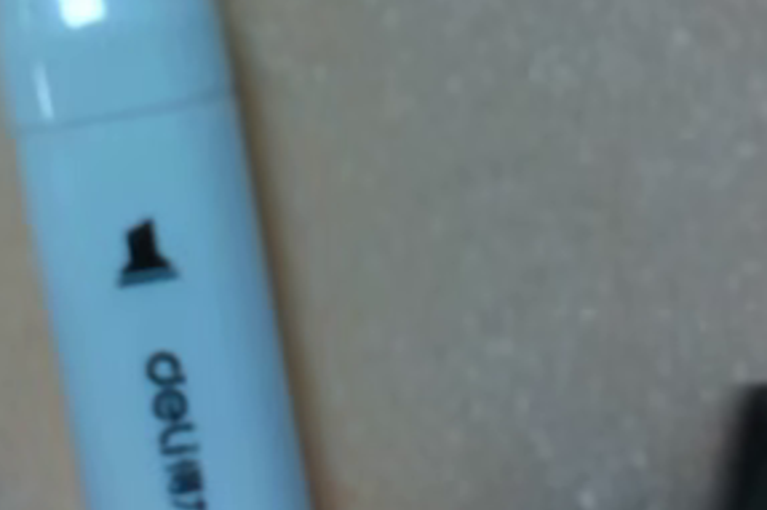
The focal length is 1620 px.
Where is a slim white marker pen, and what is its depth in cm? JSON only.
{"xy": [113, 62], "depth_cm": 10.5}
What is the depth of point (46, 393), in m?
0.119
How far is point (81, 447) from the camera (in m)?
0.109
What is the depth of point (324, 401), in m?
0.120
